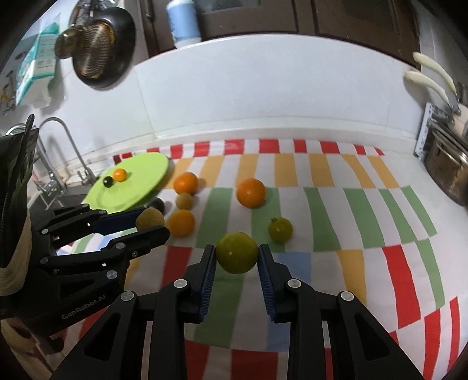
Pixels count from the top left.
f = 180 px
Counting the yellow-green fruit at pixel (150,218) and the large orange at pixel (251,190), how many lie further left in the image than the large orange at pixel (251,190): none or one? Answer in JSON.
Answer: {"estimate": "one"}
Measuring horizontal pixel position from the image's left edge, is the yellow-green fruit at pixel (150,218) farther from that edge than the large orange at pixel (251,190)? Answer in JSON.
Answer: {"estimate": "no"}
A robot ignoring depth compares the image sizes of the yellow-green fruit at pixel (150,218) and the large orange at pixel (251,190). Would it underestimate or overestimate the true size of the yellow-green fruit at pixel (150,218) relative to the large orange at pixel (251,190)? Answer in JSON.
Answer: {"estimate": "overestimate"}
